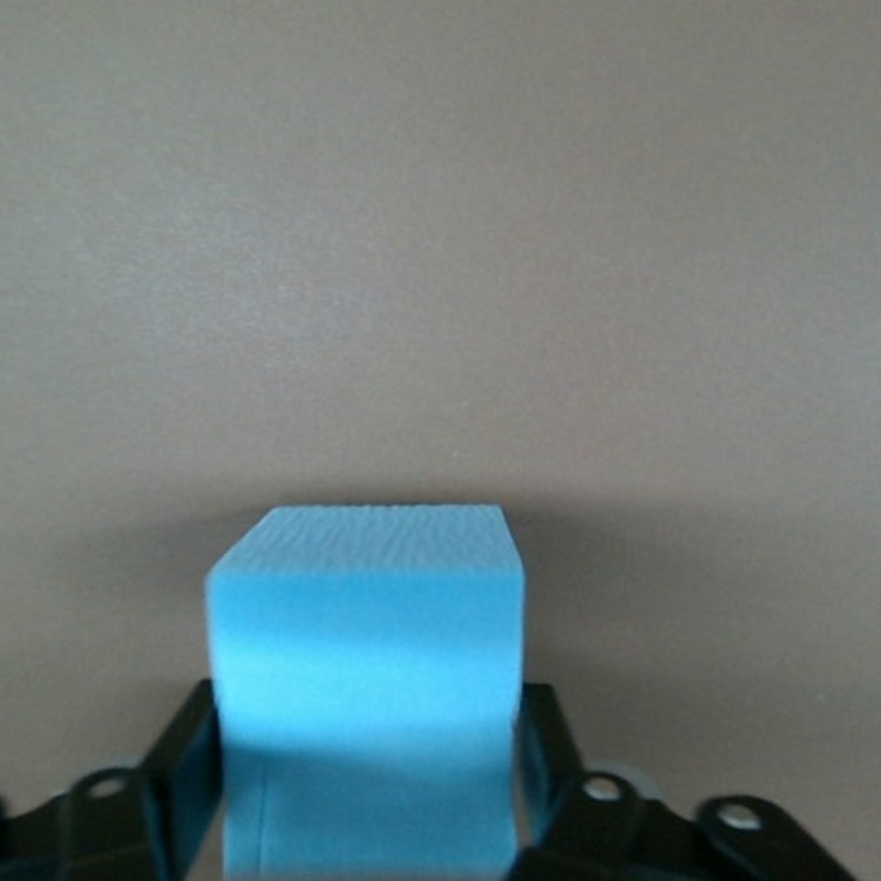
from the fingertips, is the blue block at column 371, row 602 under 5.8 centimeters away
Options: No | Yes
Yes
